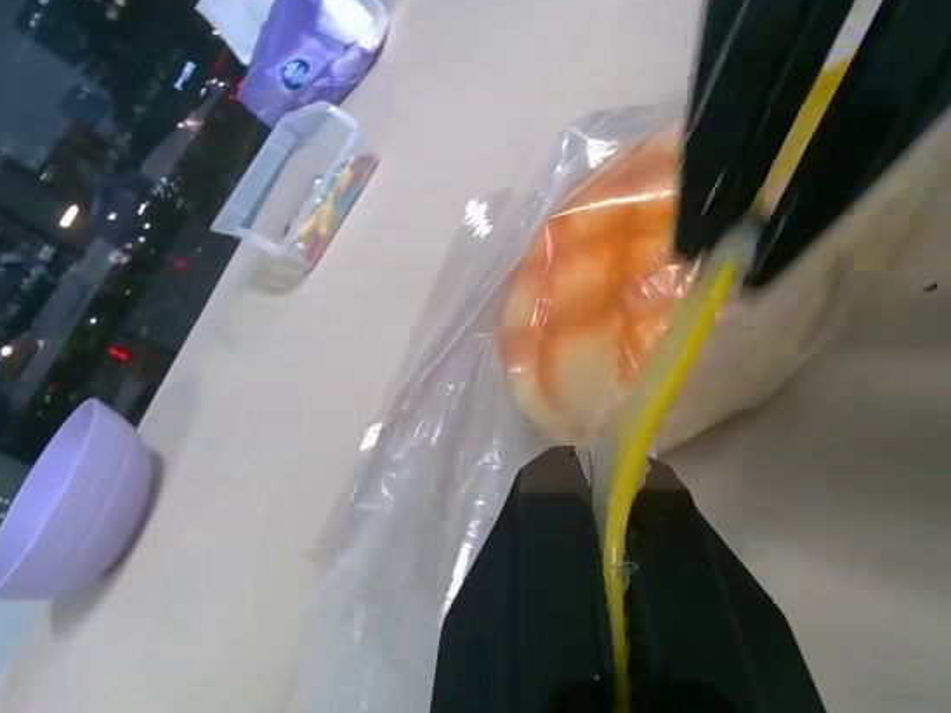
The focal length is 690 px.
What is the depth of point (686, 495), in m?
0.074
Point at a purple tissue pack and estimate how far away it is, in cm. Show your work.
Location: (318, 45)
Opposite edges: (259, 36), (363, 75)
Apparent size = sqrt((363 - 259)^2 + (75 - 36)^2) = 111 px
Real size: about 9.1 cm
Depth = focal length * real size / apparent size = 690 * 9.1 / 111 = 56.6 cm
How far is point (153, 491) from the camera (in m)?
0.459
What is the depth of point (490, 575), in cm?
6.6
